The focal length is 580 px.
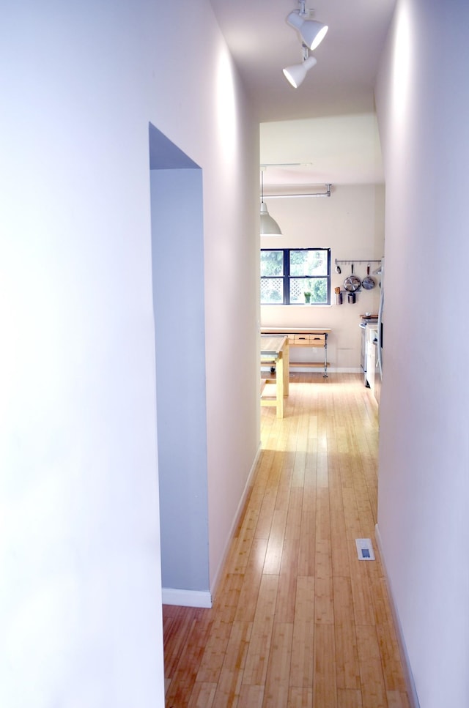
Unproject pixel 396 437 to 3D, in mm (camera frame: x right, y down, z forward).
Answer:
(736, 381, 2652)

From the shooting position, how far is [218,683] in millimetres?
2178

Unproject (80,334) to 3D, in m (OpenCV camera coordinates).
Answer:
(-0.32, -0.04, 1.22)

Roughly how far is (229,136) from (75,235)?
221 cm

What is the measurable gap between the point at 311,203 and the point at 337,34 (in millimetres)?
5809

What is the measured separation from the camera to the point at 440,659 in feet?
5.30

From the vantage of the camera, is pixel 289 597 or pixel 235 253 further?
pixel 235 253

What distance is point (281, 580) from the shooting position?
9.57 feet

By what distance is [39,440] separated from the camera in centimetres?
105

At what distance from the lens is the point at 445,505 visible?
1576 millimetres

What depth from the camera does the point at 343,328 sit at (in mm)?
8930

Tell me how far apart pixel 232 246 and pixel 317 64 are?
3.86ft

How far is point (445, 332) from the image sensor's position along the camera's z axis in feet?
5.32

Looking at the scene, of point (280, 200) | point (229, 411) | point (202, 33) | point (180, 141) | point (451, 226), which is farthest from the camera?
point (280, 200)

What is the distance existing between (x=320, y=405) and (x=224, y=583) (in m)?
3.99

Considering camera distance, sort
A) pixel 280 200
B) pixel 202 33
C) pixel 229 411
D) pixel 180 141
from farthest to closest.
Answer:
1. pixel 280 200
2. pixel 229 411
3. pixel 202 33
4. pixel 180 141

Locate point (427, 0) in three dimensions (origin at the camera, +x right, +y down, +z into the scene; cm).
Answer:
(63, -115, 189)

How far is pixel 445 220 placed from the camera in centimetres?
164

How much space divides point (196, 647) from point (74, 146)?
6.69ft

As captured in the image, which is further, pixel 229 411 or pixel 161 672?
pixel 229 411

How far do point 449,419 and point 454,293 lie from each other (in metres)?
0.33

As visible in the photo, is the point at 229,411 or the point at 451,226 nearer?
the point at 451,226

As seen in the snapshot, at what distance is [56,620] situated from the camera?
1.13 metres
